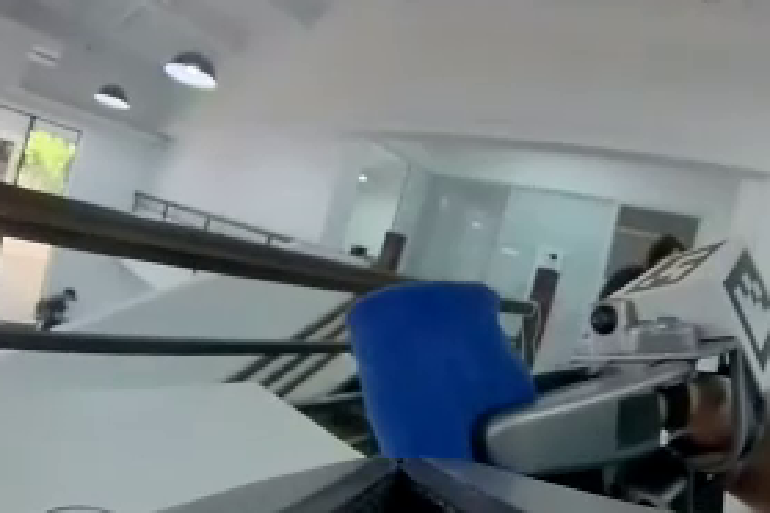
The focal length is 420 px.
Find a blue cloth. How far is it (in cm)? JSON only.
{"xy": [437, 365], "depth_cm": 14.8}
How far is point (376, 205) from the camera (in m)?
5.430
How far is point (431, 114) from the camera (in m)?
3.785
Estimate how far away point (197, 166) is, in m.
5.743
